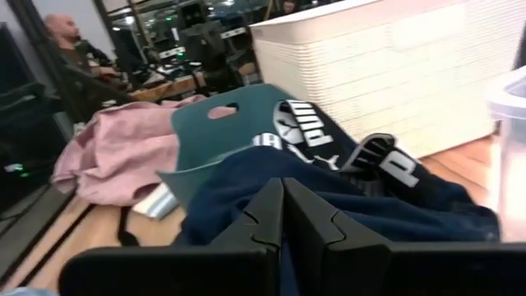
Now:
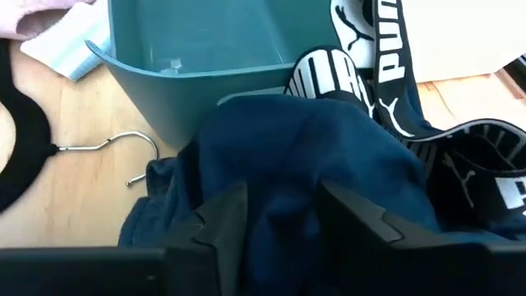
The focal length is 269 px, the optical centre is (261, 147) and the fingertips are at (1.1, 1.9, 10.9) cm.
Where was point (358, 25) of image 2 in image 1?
[292, 123]
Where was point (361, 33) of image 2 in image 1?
[293, 126]
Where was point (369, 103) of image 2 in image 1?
[306, 158]
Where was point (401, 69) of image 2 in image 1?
[328, 137]
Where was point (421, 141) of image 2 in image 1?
[345, 168]
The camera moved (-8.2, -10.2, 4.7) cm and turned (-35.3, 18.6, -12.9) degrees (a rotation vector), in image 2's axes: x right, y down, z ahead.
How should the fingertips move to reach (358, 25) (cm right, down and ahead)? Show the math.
In image 1: (292, 123)
Lens distortion: small
Without the rotation = (292, 123) rotated by (35.3, -18.6, 12.9) degrees = (227, -84)
Disparity in x = 227 − 358 = -131 px
Pixels from centre = 227 − 261 = -34 px
Depth = (focal length × move right − pixels from centre × move ahead) / disparity = (269 × (-8.2) − (-34) × 4.7) / (-131) = (-2205.8 − (-159.8)) / (-131) = -2046 / (-131) = 15.6 cm
Right of the camera = (x − centre x) × depth / focal length = (358 − 261) × 15.6 / 269 = 5.6 cm
Down from the camera = (y − centre y) × depth / focal length = (25 − 147) × 15.6 / 269 = -7.1 cm
From the fingertips = (right, down, depth) − fingertips = (5.6, -7.1, 15.6) − (1.1, 1.9, 10.9) = (4.5, -9.0, 4.7) cm
Between the fingers? no
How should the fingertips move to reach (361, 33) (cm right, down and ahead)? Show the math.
In image 1: (293, 126)
Lens distortion: small
Without the rotation = (293, 126) rotated by (35.3, -18.6, 12.9) degrees = (227, -79)
Disparity in x = 227 − 361 = -134 px
Pixels from centre = 227 − 261 = -34 px
Depth = (focal length × move right − pixels from centre × move ahead) / disparity = (269 × (-8.2) − (-34) × 4.7) / (-134) = (-2205.8 − (-159.8)) / (-134) = -2046 / (-134) = 15.3 cm
Right of the camera = (x − centre x) × depth / focal length = (361 − 261) × 15.3 / 269 = 5.7 cm
Down from the camera = (y − centre y) × depth / focal length = (33 − 147) × 15.3 / 269 = -6.5 cm
From the fingertips = (right, down, depth) − fingertips = (5.7, -6.5, 15.3) − (1.1, 1.9, 10.9) = (4.6, -8.4, 4.4) cm
Between the fingers? no
